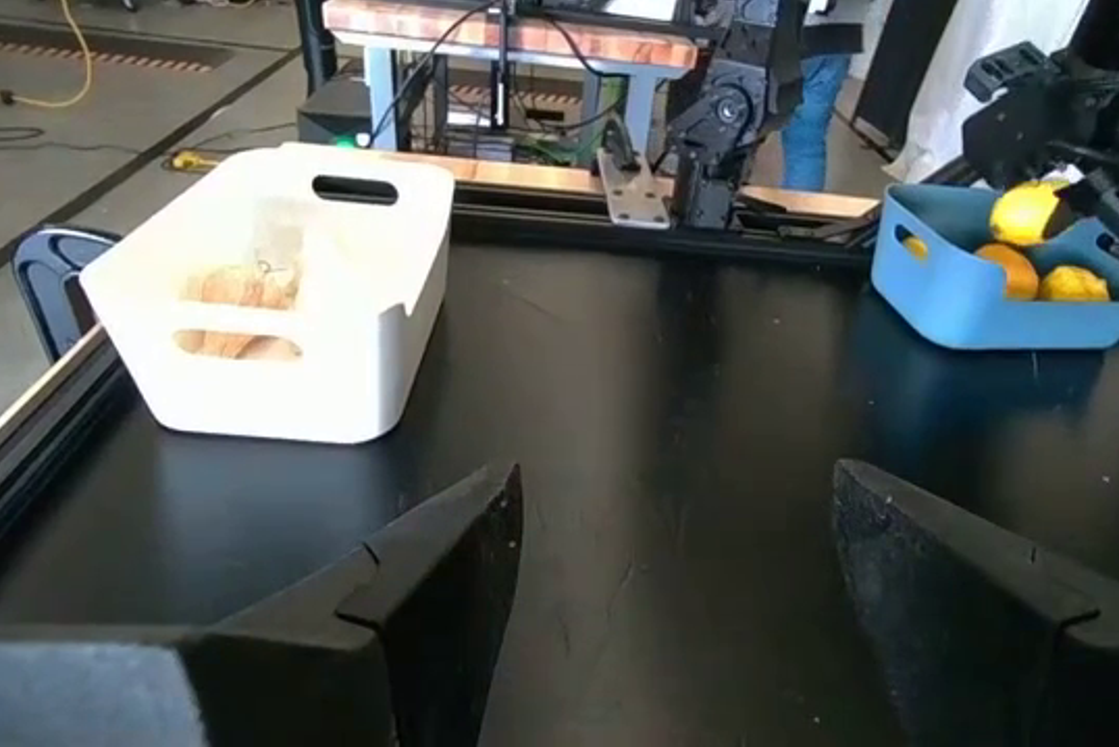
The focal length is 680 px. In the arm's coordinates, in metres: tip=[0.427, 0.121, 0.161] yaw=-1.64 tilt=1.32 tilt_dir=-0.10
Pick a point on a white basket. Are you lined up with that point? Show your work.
White basket: at (325, 396)
Going straight down, the gripper lands: below the picture
Error right in the picture: about -0.144 m
Error up in the picture: about 0.185 m
Picture right, in the arm's axes = (cos(yaw), sin(yaw)) = (cos(-1.64), sin(-1.64)) = (-0.069, -0.998)
Picture up, in the arm's axes = (-sin(yaw), cos(yaw)) = (0.998, -0.069)
Move = error right * picture right + error up * picture up = -0.144 * (-0.069, -0.998) + 0.185 * (0.998, -0.069) = (0.195, 0.131) m
Target = tip + move = (0.427, 0.121) + (0.195, 0.131) = (0.622, 0.252) m
Length of the move = sqrt(0.195^2 + 0.131^2) = 0.235 m
Lined up (within 0.02 m)? 0.235 >= 0.02, so no
